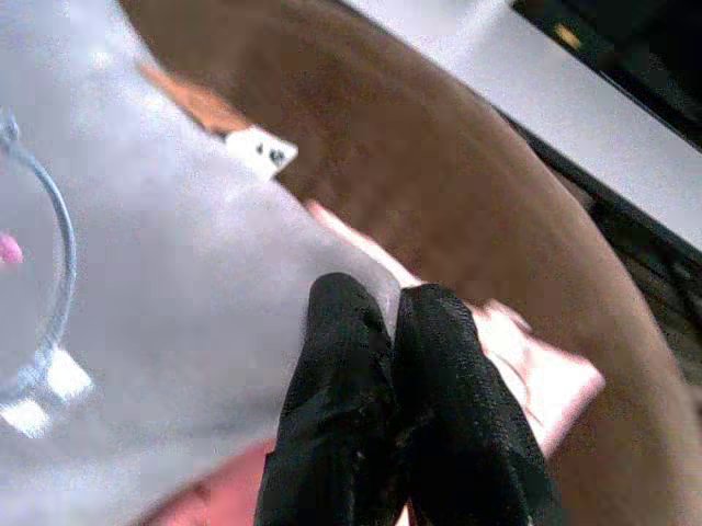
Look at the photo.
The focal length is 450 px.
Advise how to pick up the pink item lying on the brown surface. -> Pinch a loose fold and lift gently.
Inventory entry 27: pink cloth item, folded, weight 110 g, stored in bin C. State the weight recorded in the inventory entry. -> 110 g
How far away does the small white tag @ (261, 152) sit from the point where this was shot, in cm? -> 40.9 cm or so.
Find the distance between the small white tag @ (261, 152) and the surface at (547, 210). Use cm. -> It's about 28.7 cm.
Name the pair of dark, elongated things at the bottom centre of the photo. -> Gripper fingers
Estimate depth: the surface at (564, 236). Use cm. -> Maybe 44.0 cm.
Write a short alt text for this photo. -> Two black gripper fingers reach toward grey and pink fabric on a brown surface.
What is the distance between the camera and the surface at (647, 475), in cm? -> About 36.4 cm.
